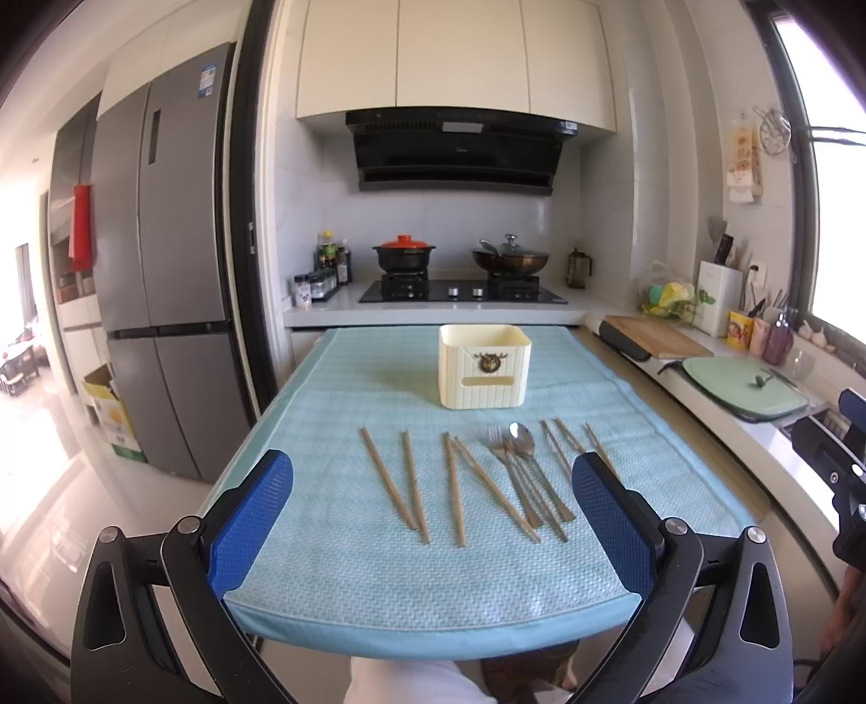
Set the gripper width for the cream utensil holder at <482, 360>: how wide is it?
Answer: 161mm
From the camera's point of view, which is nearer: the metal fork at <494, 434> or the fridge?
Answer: the metal fork
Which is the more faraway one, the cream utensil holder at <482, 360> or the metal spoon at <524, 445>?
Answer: the cream utensil holder
